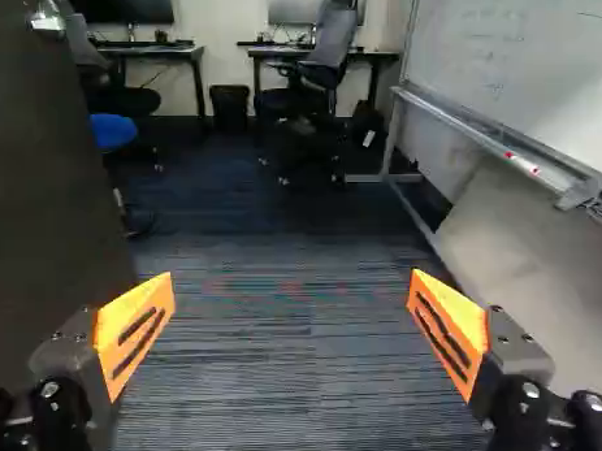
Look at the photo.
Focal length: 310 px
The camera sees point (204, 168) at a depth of 2.25 m.
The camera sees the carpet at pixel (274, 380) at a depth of 1.02 m.
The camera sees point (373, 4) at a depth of 2.70 m.
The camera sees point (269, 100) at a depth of 1.97 m.
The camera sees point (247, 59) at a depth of 2.84 m.
